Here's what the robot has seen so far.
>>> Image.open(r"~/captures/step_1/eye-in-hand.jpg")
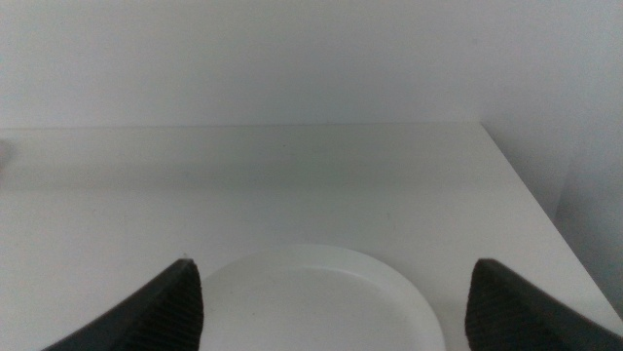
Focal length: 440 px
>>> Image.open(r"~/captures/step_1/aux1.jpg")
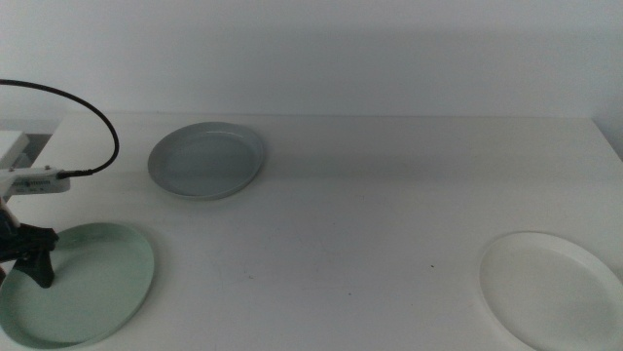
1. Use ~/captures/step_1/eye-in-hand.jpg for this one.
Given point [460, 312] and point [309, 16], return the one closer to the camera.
point [460, 312]
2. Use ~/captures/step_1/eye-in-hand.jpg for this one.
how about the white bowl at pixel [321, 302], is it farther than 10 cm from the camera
yes
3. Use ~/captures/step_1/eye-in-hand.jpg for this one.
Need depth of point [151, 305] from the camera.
about 9.0 cm
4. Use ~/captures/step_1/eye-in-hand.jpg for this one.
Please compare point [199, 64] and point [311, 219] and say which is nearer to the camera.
point [311, 219]
